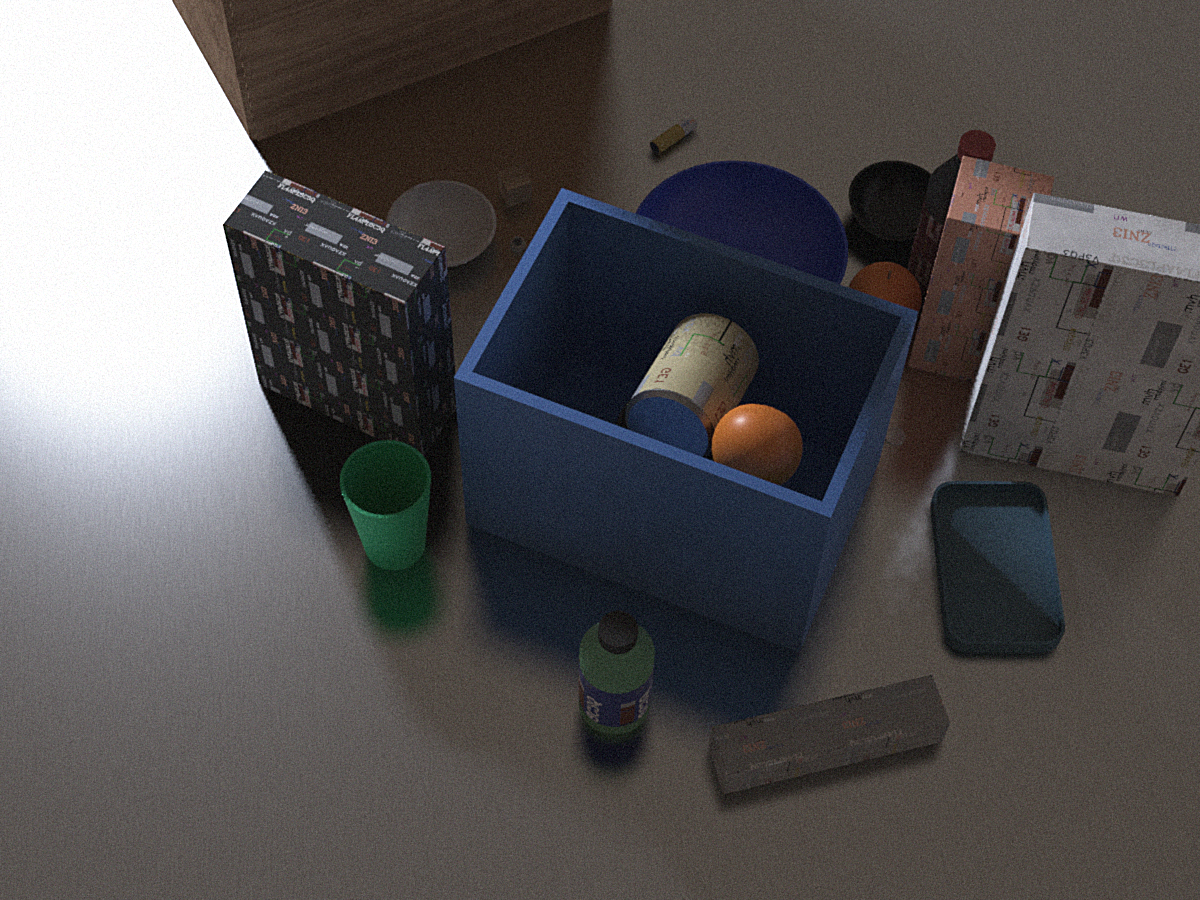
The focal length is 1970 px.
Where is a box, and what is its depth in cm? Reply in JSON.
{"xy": [828, 734], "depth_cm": 152.2}
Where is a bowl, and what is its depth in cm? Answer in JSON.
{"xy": [889, 198], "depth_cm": 185.0}
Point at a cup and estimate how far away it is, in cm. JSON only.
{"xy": [388, 491], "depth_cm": 162.8}
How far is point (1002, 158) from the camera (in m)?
1.88
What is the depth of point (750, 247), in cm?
181.7
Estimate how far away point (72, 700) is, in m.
1.57
